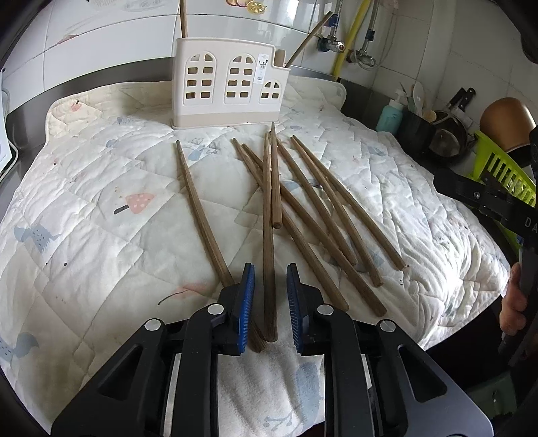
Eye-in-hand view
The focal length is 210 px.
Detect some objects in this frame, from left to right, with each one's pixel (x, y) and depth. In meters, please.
- white plastic utensil holder: [216, 81]; 0.245 m
- brown wooden chopstick: [256, 343]; 0.096 m
- brown wooden chopstick: [269, 298]; 0.114 m
- brown wooden chopstick: [276, 205]; 0.169 m
- brown wooden chopstick: [333, 230]; 0.166 m
- teal soap bottle: [390, 120]; 0.489 m
- brown wooden chopstick: [395, 257]; 0.154 m
- black utensil container: [415, 134]; 0.444 m

